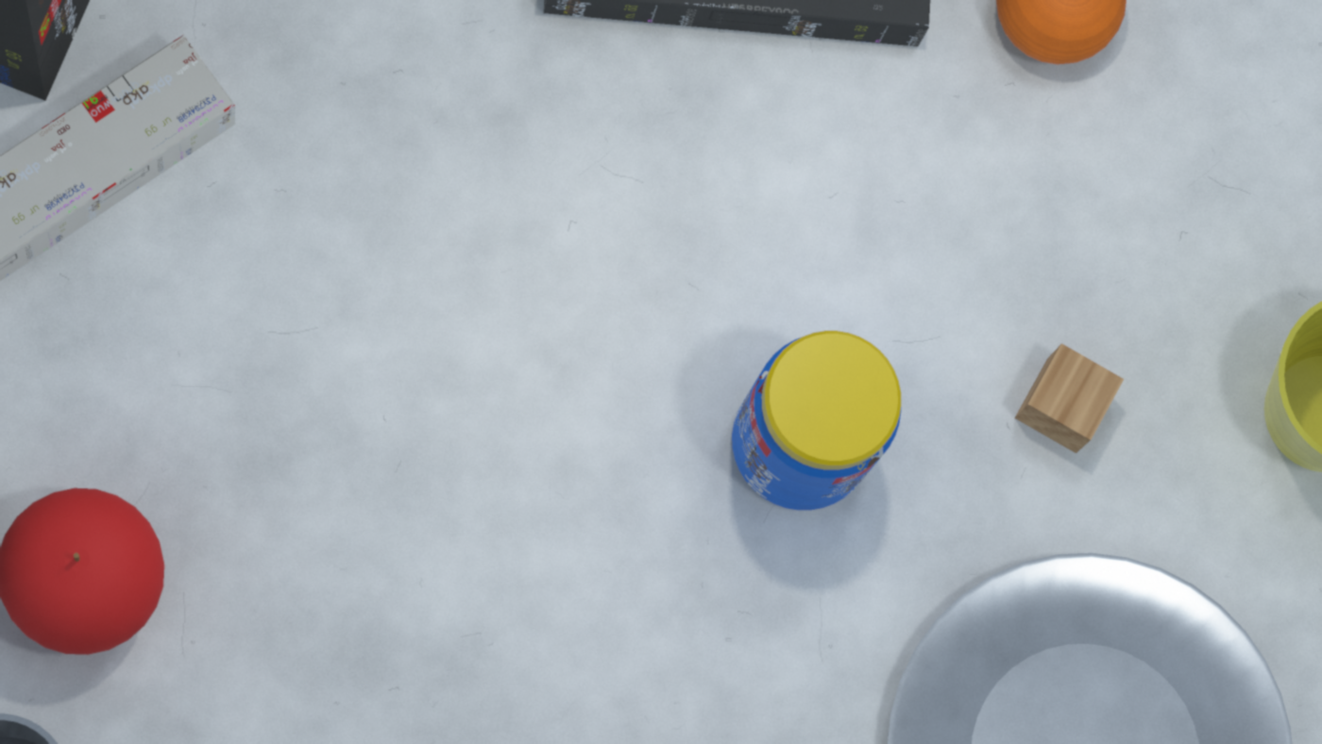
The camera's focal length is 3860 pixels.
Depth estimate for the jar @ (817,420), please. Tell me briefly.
Looks like 1.81 m.
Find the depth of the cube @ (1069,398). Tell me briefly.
Roughly 1.91 m.
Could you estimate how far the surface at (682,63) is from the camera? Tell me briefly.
Estimated at 1.96 m.
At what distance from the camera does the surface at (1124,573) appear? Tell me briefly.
Its depth is about 1.91 m.
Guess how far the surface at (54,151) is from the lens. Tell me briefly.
That's 1.88 m.
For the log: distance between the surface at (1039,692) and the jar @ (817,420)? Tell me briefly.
Roughly 0.20 m in a straight line.
